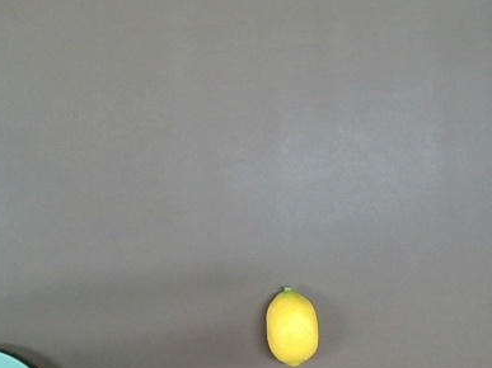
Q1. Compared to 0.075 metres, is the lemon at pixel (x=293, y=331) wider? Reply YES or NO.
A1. NO

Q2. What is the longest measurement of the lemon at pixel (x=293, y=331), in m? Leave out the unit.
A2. 0.091

